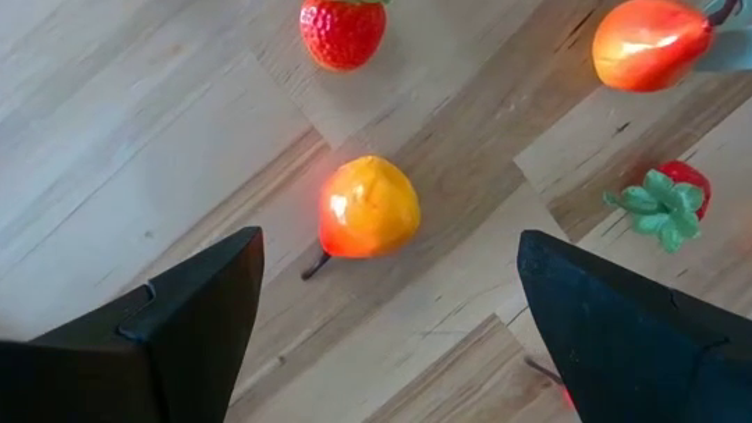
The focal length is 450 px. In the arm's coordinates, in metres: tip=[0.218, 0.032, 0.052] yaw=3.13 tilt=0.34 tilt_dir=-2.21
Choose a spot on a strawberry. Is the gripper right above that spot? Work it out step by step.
Strawberry: pixel (666, 205)
Where the gripper would land: (367, 235)
Offset right in the image: about 0.112 m
Offset up in the image: about 0.004 m
Image right, in the arm's axes = (cos(yaw), sin(yaw)) = (cos(3.13), sin(3.13)) = (-1.000, 0.012)
Image up, in the arm's axes = (-sin(yaw), cos(yaw)) = (-0.012, -1.000)
Move = offset right * image right + offset up * image up = 0.112 * (-1.000, 0.012) + 0.004 * (-0.012, -1.000) = (-0.112, -0.003) m
New position = tip + move = (0.218, 0.032) + (-0.112, -0.003) = (0.106, 0.029) m
Distance to move = sqrt((-0.112)^2 + (-0.003)^2) = 0.112 m
Lined up (within 0.02 m)? 0.112 >= 0.02, so no
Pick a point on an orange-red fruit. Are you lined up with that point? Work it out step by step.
Orange-red fruit: pixel (340, 24)
Where the gripper would land: (367, 235)
Offset right in the image: about -0.007 m
Offset up in the image: about 0.062 m
Image right, in the arm's axes = (cos(yaw), sin(yaw)) = (cos(3.13), sin(3.13)) = (-1.000, 0.012)
Image up, in the arm's axes = (-sin(yaw), cos(yaw)) = (-0.012, -1.000)
Move = offset right * image right + offset up * image up = -0.007 * (-1.000, 0.012) + 0.062 * (-0.012, -1.000) = (0.006, -0.062) m
New position = tip + move = (0.218, 0.032) + (0.006, -0.062) = (0.224, -0.030) m
Distance to move = sqrt(0.006^2 + (-0.062)^2) = 0.062 m
Lined up (within 0.02 m)? 0.062 >= 0.02, so no
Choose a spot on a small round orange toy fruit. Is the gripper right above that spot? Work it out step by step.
Small round orange toy fruit: pixel (368, 208)
Where the gripper would land: (367, 235)
Offset right in the image: about 0.000 m
Offset up in the image: about 0.008 m
Image right, in the arm's axes = (cos(yaw), sin(yaw)) = (cos(3.13), sin(3.13)) = (-1.000, 0.012)
Image up, in the arm's axes = (-sin(yaw), cos(yaw)) = (-0.012, -1.000)
Move = offset right * image right + offset up * image up = 0.000 * (-1.000, 0.012) + 0.008 * (-0.012, -1.000) = (0.000, -0.008) m
New position = tip + move = (0.218, 0.032) + (0.000, -0.008) = (0.218, 0.024) m
Distance to move = sqrt(0.000^2 + (-0.008)^2) = 0.008 m
Lined up (within 0.02 m)? 0.008 < 0.02, so yes
